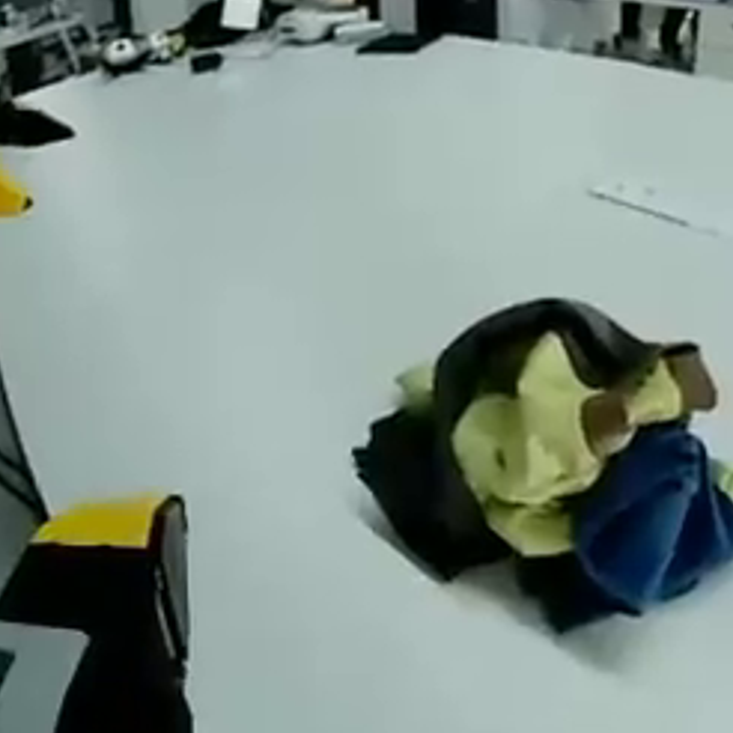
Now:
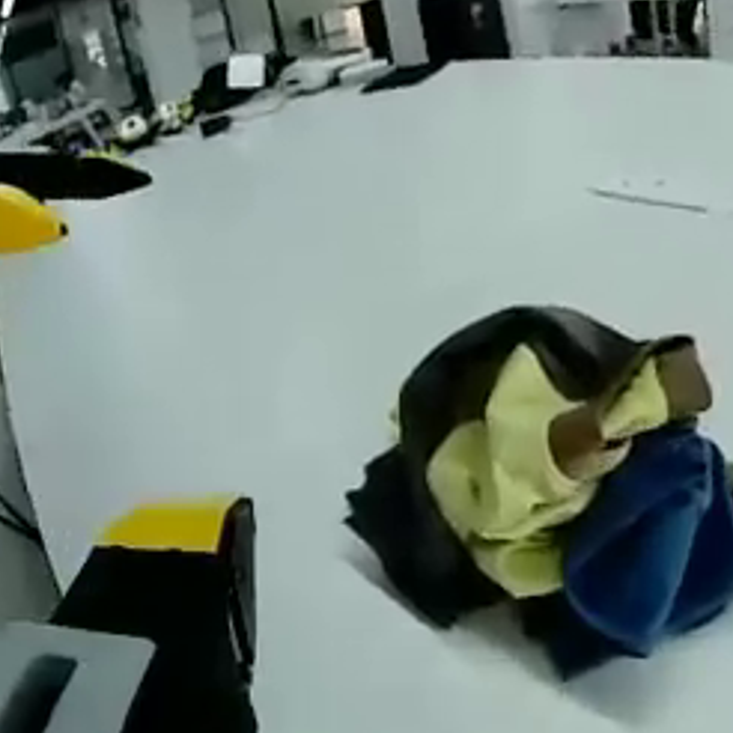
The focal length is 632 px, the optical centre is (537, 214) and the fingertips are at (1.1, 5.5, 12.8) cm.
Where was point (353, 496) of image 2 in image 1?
[358, 452]
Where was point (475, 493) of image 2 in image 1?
[499, 460]
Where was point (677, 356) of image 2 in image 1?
[686, 360]
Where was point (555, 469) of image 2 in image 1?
[585, 446]
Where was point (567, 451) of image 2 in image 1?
[596, 432]
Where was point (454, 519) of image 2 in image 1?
[475, 482]
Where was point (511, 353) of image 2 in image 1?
[540, 339]
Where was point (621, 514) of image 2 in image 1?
[626, 493]
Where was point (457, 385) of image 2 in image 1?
[483, 362]
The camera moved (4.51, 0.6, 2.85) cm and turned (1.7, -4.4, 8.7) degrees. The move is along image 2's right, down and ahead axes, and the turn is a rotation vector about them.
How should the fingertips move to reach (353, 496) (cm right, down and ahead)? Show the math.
In image 1: (358, 452)
Lens distortion: too large to triangulate
Depth by eye ≈ 29.8 cm
Right of the camera ≈ -9.7 cm
Down from the camera ≈ 14.8 cm
Offset = (right, down, depth) − fingertips = (-9.7, 14.8, 29.8) − (1.1, 5.5, 12.8) = (-10.8, 9.3, 17.0) cm
If I closed now, would that point be between the fingertips? no
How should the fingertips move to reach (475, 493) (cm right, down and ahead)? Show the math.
In image 1: (499, 460)
Lens distortion: large, but it mostly cancels out here
Without the rotation = (499, 460) rotated by (-1.7, 4.4, -8.7) degrees = (587, 481)
Shift in x = 587 − 475 = 112 px
Pixels from centre = 587 − 537 = 50 px
Depth = (focal length × move right − pixels from centre × move ahead) / shift = (632 × 4.51 − 50 × 2.85) / 112 = (2850.32 − 142.5) / 112 = 2707.82 / 112 = 24.2 cm
Right of the camera ≈ -2.6 cm
Down from the camera ≈ 11.5 cm
Offset = (right, down, depth) − fingertips = (-2.6, 11.5, 24.2) − (1.1, 5.5, 12.8) = (-3.7, 6.0, 11.4) cm
If I closed now, would that point be between the fingertips? no
